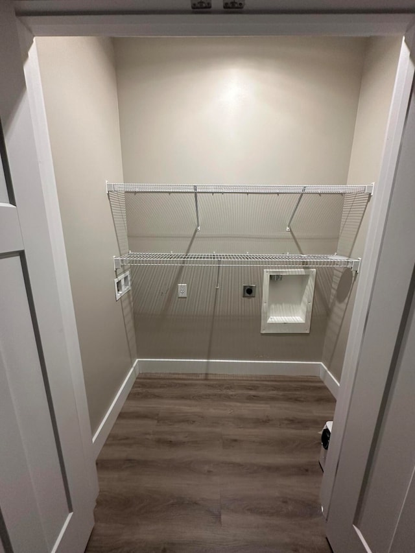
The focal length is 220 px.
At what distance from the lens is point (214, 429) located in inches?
59.1

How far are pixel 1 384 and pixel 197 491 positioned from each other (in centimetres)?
116

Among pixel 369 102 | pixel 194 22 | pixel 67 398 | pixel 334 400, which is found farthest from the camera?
pixel 334 400

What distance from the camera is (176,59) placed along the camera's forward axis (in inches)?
56.0

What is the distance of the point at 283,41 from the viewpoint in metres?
1.40

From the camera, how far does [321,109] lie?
1.50 metres

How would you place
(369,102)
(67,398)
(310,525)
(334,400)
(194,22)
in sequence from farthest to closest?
(334,400), (369,102), (310,525), (67,398), (194,22)

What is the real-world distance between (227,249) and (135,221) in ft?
2.52

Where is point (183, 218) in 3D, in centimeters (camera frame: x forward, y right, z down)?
(170, -19, -45)

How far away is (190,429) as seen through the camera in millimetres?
1505

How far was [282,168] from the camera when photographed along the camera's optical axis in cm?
160

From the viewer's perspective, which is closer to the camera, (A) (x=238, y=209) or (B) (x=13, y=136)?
(B) (x=13, y=136)

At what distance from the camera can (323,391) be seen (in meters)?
1.85

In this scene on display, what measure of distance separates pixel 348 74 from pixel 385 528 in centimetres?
232

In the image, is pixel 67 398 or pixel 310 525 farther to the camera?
pixel 310 525

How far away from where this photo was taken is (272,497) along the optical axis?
112 centimetres

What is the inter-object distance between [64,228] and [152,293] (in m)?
0.96

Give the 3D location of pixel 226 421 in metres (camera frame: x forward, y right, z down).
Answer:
(1.56, 0.14, 1.05)

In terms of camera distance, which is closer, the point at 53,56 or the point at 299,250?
the point at 53,56

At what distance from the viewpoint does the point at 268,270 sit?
1796 millimetres

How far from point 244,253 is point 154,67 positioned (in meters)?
1.41

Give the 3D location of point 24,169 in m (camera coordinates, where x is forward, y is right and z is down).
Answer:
(0.60, -0.51, -0.30)

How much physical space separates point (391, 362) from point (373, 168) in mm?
1290
